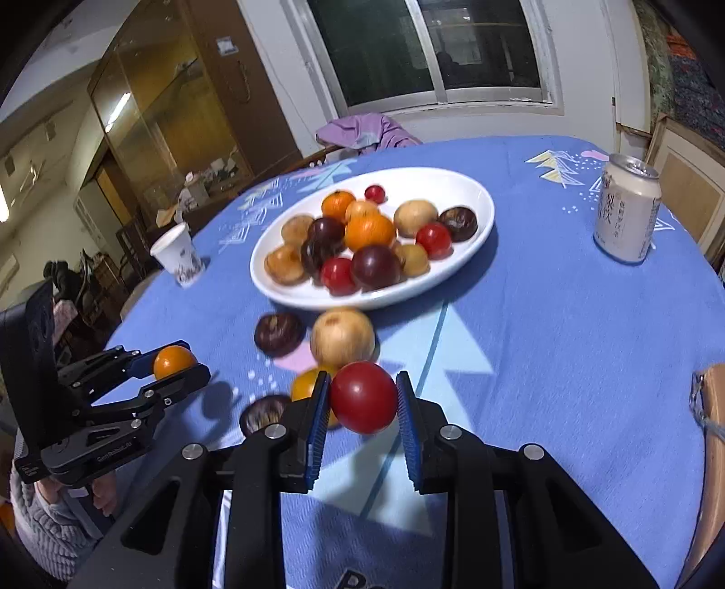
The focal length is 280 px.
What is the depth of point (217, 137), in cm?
105.5
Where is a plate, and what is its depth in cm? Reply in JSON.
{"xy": [447, 189], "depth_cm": 29.9}
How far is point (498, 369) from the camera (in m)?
0.16
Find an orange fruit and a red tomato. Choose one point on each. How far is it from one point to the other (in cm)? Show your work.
Orange fruit: at (371, 229), depth ≈ 23.7 cm
Red tomato: at (363, 393), depth ≈ 11.1 cm
Offset across the image ≈ 10.4 cm
Depth offset = 23.7 − 11.1 = 12.6 cm
Total distance = √(offset across the image² + depth offset²) = √(10.4² + 12.6²) = 16.3 cm
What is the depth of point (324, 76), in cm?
109.3
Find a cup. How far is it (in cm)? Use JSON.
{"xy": [175, 250], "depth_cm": 34.2}
